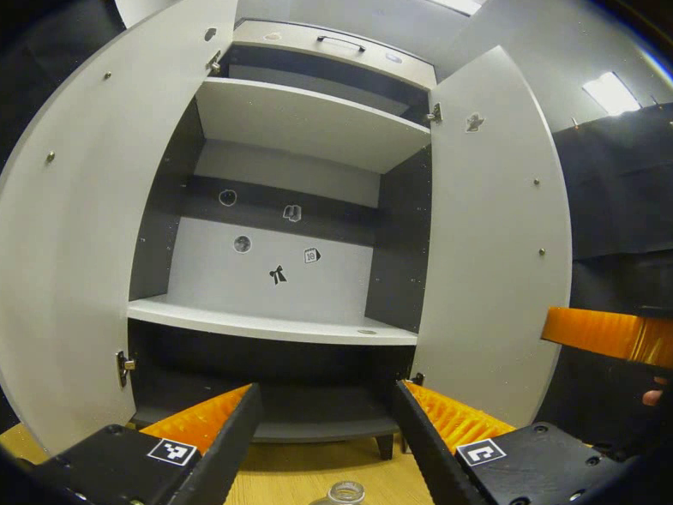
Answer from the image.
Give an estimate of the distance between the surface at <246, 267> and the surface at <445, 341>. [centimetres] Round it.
Approx. 45 cm

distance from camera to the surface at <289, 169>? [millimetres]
Approx. 643 mm

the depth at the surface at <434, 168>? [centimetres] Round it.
Approx. 46 cm

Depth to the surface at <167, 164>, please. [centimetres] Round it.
Approx. 37 cm

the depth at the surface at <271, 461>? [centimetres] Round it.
Approx. 38 cm

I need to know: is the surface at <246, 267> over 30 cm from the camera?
Yes

